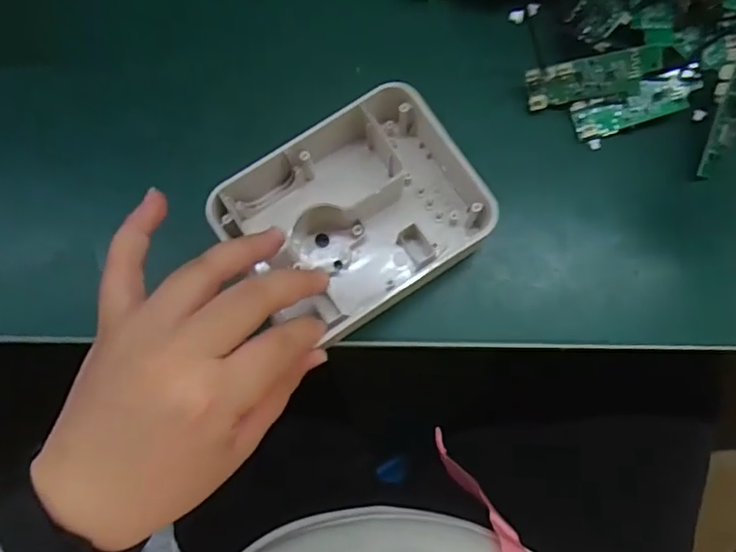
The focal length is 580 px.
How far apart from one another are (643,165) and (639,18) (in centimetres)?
8.3

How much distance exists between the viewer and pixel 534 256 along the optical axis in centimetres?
33.2

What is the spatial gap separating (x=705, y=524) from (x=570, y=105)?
1.684 feet

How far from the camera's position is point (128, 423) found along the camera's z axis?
9.42 inches

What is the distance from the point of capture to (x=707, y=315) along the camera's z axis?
33.4 cm

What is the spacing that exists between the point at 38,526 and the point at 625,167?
348 mm

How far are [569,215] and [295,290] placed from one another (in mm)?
172

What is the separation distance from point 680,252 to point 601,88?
106 millimetres

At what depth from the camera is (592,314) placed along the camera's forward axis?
0.329 m

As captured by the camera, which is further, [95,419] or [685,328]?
[685,328]

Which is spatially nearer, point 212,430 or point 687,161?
point 212,430

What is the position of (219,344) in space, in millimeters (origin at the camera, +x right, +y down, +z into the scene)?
(-61, 28, 240)

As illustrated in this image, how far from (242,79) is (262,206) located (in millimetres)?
172

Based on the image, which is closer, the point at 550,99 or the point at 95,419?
the point at 95,419

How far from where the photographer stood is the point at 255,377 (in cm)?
24.1

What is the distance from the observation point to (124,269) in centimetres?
25.5

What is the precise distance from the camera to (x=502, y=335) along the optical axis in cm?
33.0

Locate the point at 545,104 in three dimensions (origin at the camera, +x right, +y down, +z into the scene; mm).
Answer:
(105, -101, 344)

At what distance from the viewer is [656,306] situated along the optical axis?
0.333 metres

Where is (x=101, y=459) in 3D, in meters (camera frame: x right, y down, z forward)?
(-0.110, 0.076, 0.240)

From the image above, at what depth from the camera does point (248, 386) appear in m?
0.239
